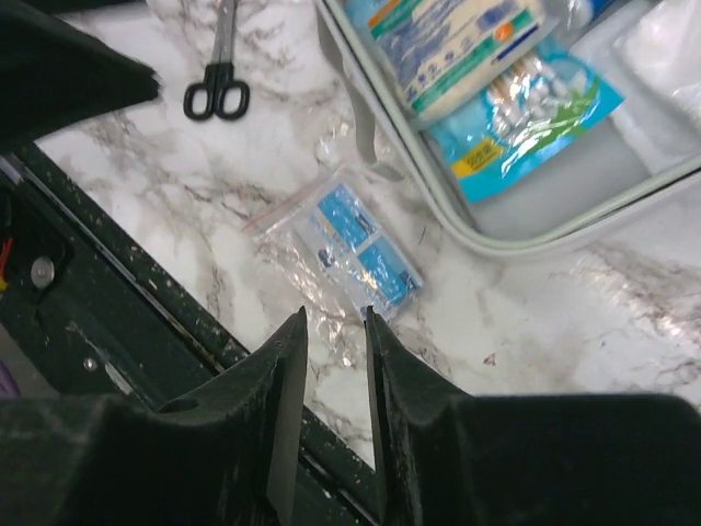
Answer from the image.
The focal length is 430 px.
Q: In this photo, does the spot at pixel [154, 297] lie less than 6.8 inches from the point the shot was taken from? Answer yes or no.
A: No.
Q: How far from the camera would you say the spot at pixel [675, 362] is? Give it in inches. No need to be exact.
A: 9
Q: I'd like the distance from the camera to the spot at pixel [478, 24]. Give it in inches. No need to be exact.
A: 10
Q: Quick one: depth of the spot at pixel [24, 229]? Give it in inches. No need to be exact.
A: 16
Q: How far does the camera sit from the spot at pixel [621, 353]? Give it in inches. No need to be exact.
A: 10
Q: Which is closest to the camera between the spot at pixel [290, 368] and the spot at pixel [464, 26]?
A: spot at pixel [290, 368]
